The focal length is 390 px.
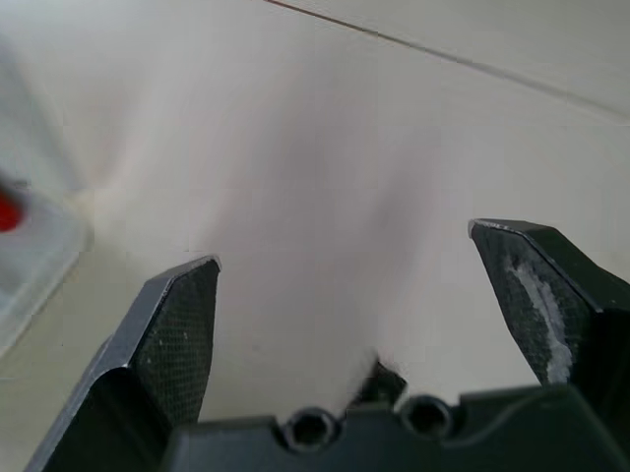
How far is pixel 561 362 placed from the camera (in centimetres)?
6.6

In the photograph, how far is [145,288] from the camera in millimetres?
76

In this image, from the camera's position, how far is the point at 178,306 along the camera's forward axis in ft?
0.25

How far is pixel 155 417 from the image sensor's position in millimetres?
64

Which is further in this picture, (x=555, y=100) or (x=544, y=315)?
(x=555, y=100)

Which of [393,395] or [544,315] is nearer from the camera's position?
[544,315]

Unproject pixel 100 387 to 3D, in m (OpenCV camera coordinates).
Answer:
(-0.032, 0.023, 0.059)

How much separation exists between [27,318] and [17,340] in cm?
1.0

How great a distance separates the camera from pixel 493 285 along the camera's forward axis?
0.09 m

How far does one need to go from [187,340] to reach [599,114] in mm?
265

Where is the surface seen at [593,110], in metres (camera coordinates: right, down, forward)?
(0.169, -0.075, 0.229)

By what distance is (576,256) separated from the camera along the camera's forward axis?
0.07 metres

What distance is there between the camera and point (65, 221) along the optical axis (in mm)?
186

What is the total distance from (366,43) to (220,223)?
5.65 inches

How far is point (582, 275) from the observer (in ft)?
0.21

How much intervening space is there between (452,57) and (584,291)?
0.21 metres

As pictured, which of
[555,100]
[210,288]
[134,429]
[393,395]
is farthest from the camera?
[555,100]

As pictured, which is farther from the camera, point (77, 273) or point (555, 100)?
point (555, 100)

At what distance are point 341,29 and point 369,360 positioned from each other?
0.20 m

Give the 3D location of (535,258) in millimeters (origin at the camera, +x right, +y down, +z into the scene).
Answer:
(43, 4, 73)

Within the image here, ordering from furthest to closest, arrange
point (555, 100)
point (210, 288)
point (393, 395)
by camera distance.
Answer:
point (555, 100) > point (393, 395) > point (210, 288)

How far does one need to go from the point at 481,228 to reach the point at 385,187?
10.4 cm

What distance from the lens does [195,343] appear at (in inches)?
3.25
